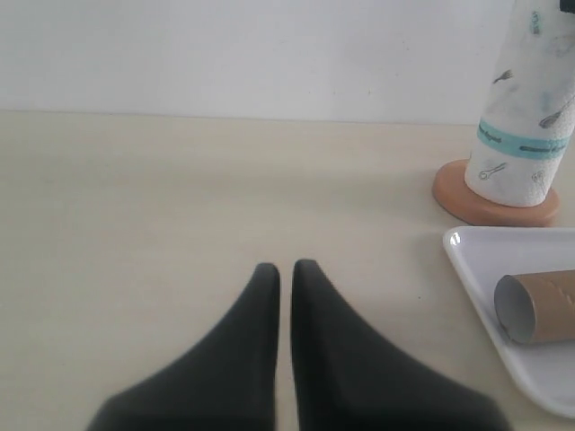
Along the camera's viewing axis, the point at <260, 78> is 0.65 metres out.
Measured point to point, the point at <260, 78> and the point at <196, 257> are 0.33 metres apart.
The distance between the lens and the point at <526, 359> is 0.33 metres.
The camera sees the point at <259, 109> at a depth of 0.68 metres.
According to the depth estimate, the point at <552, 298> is 0.32 metres from the camera.
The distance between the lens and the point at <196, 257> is 0.41 metres.
